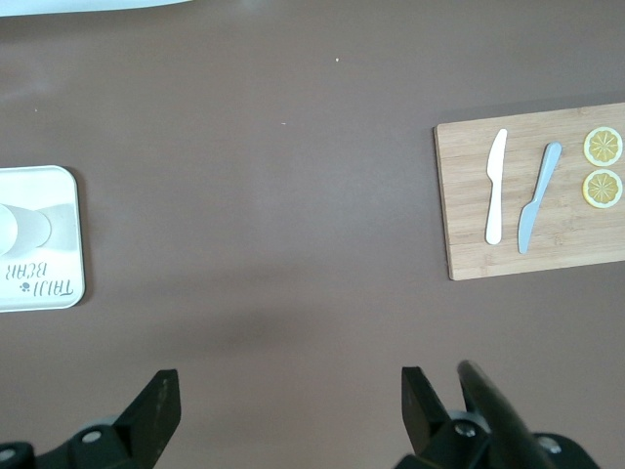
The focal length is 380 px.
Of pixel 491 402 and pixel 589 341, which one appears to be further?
pixel 589 341

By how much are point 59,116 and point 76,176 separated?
9.5 cm

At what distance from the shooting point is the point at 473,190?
0.570 meters

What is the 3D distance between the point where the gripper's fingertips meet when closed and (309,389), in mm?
463

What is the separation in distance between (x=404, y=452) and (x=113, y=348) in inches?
19.21

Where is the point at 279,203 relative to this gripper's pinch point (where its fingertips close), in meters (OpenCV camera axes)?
(-0.043, -0.109, 0.417)

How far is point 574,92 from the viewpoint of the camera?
0.575 meters

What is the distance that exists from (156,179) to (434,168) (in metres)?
0.427

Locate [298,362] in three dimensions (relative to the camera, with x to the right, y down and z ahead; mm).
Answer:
(-26, 198, 589)

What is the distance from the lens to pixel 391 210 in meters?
0.581

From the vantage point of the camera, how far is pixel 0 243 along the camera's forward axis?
0.496m

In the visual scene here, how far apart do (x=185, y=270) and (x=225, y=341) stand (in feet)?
0.418

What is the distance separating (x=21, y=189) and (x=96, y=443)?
2.067 feet

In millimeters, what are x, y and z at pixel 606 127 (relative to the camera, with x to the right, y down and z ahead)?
(441, -164, 566)

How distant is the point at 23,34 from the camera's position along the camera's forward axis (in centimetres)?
57.1

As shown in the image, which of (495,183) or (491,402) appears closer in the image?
(491,402)

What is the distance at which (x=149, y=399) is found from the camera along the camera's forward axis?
0.410ft

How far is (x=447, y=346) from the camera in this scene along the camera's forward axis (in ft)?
1.931

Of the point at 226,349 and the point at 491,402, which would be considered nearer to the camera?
the point at 491,402

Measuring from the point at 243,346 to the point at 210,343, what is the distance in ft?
0.171

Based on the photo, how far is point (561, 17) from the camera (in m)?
0.572

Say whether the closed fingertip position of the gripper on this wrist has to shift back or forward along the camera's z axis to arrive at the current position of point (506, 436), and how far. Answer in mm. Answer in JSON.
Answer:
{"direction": "back", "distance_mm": 67}

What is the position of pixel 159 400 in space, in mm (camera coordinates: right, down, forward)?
(-54, 57, 131)

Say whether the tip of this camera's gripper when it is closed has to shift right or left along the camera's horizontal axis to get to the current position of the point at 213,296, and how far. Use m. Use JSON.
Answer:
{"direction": "left", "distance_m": 0.147}

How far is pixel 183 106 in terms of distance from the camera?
57.6 centimetres
